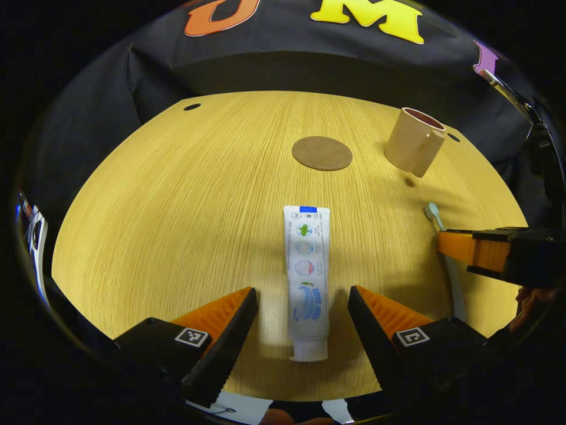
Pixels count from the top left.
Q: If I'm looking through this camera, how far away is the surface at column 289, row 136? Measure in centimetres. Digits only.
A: 29.3
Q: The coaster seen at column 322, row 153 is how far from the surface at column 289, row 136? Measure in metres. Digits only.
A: 0.074
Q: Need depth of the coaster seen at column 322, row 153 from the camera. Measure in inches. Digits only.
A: 10.2
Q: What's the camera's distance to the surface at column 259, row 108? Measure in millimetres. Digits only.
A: 379
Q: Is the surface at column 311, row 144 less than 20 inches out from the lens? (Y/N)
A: Y
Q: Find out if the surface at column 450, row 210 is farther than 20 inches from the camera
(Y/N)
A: N
